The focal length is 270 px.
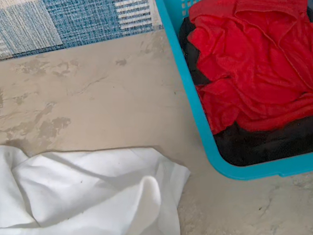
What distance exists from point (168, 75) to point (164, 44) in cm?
7.9

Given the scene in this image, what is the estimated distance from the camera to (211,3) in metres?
0.459

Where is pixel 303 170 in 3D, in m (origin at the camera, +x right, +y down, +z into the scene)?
(0.143, 0.048, 0.291)

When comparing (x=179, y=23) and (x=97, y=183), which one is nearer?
(x=97, y=183)

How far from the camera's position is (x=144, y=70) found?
0.518 meters

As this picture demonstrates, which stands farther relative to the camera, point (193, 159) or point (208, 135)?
point (193, 159)

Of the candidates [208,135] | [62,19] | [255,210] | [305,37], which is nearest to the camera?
[208,135]

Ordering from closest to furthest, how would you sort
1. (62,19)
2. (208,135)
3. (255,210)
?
(208,135) → (255,210) → (62,19)

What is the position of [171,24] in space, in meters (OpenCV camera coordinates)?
(0.019, -0.134, 0.416)

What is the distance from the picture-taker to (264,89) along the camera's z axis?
38.0cm

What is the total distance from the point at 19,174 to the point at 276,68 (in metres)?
0.426

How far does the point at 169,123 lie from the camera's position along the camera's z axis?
452mm

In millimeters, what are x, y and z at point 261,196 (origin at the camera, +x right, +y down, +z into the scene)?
(135, 97, 382)

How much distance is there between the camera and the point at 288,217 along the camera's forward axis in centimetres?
36.7

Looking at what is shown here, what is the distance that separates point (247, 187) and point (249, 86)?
5.06 inches

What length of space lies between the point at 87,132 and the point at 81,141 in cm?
1.8

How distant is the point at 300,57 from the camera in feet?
1.296

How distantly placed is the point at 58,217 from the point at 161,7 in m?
0.347

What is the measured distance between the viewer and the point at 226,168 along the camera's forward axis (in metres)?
0.295

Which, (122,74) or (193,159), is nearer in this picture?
(193,159)

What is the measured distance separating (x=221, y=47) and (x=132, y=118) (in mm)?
177

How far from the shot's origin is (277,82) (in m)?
0.380

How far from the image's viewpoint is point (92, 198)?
400 millimetres
